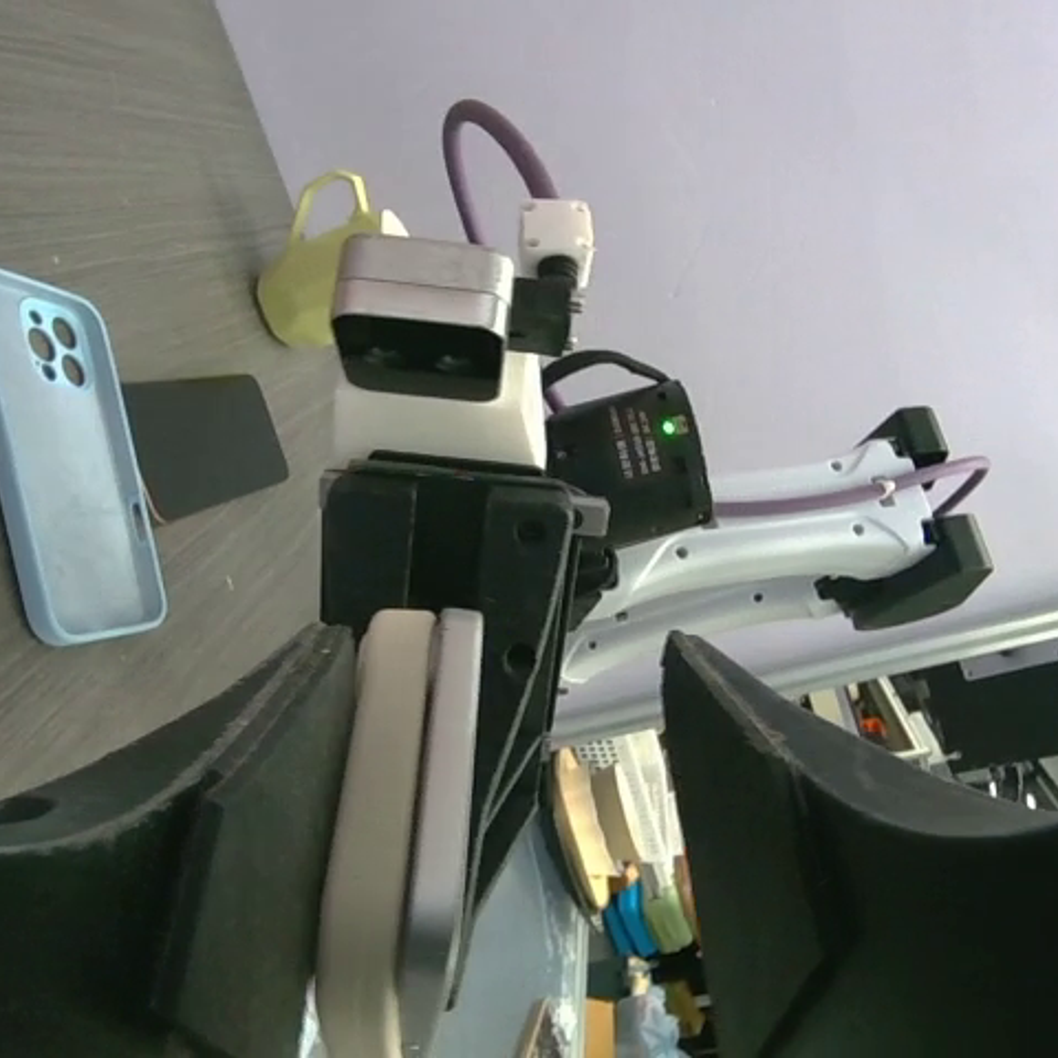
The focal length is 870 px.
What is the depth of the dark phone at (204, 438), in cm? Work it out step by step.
True span ≈ 7.4 cm
Edges: (186, 380), (225, 500)
Apparent span = √((225 - 186)² + (500 - 380)²) = 126 px
Distance = focal length · true span / apparent span = 870 · 7.4 / 126 = 51.1 cm
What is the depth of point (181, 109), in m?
0.61
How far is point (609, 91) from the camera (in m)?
0.74
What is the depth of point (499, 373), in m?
0.22
